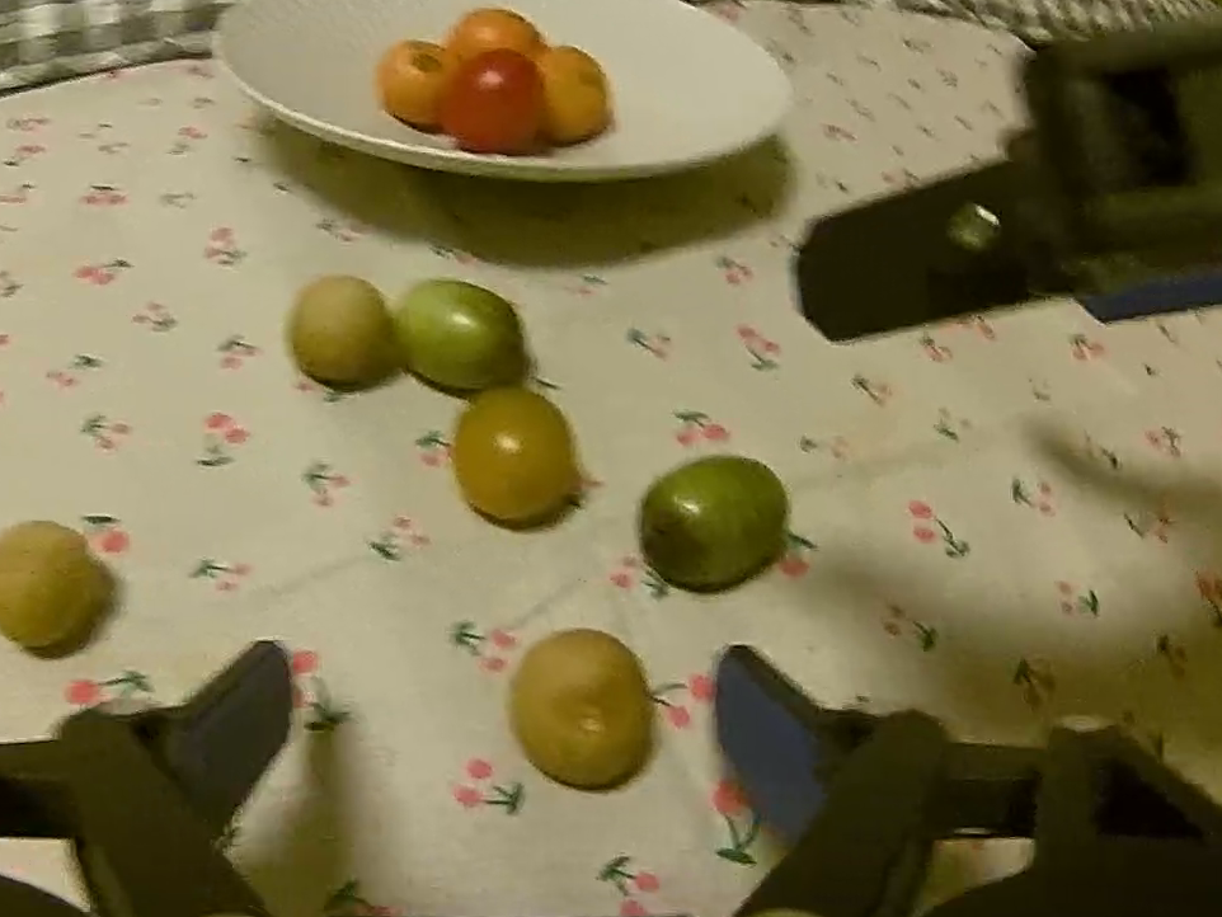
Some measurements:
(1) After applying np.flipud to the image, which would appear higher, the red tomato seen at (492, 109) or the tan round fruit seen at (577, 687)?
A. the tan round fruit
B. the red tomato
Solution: A. the tan round fruit
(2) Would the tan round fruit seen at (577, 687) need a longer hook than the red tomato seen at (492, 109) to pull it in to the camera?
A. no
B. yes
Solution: A. no
